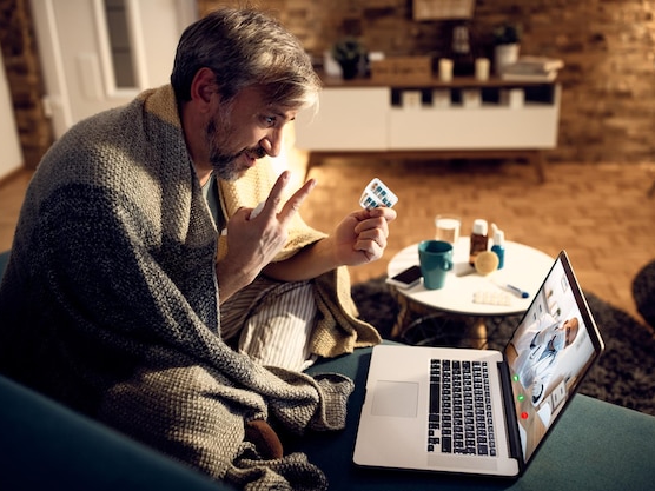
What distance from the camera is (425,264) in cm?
185

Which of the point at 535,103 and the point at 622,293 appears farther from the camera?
the point at 535,103

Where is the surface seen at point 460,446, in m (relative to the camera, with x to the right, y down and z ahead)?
(0.23, 0.36, 1.18)

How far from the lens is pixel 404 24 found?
3897 millimetres

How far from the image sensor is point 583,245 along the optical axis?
3011mm

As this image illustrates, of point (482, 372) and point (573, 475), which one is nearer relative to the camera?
point (573, 475)

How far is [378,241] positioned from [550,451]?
0.54m

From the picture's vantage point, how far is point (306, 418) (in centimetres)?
128

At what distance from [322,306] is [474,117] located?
239 cm

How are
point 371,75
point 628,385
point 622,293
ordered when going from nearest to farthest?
point 628,385, point 622,293, point 371,75

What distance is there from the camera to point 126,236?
1.10m

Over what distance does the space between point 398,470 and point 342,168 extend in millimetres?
3134

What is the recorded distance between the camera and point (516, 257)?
2063 mm

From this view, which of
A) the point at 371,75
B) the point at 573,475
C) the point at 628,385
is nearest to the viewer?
the point at 573,475

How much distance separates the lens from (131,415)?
3.70 ft

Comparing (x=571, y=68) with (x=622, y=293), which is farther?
(x=571, y=68)

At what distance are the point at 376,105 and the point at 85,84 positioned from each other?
1.78 metres

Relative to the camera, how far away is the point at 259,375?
1.26 m

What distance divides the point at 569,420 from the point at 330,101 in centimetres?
275

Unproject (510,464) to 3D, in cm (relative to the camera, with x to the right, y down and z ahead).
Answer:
(31, 37, 113)

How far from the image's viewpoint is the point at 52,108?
4.14 meters

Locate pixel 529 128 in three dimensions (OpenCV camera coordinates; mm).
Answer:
(1106, -638, 3666)

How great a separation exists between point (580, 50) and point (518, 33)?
0.47 metres
